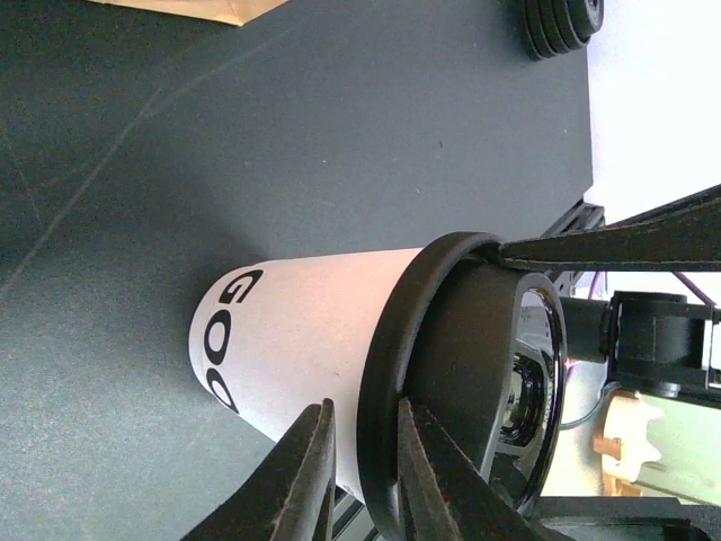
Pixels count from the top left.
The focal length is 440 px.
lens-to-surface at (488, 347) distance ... 9.2 cm
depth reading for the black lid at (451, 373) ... 9.3 cm
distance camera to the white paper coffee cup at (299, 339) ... 11.8 cm
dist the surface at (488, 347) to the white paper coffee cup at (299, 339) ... 5.1 cm
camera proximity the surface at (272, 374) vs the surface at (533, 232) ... The surface at (272, 374)
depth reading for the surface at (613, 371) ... 39.7 cm
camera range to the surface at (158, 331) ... 16.4 cm
